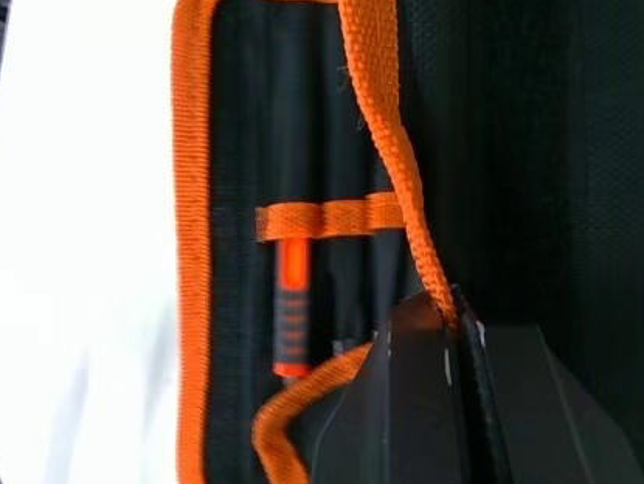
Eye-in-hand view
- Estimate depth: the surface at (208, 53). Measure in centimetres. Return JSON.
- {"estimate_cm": 17.7}
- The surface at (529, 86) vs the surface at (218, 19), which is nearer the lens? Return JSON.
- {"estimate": "surface at (529, 86)"}
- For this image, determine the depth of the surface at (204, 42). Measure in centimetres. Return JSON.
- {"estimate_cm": 17.7}
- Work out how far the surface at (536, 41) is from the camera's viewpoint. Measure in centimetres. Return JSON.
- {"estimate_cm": 11.1}
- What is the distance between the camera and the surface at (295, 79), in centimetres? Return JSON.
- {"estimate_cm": 16.1}
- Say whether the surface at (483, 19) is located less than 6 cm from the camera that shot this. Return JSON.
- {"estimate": false}
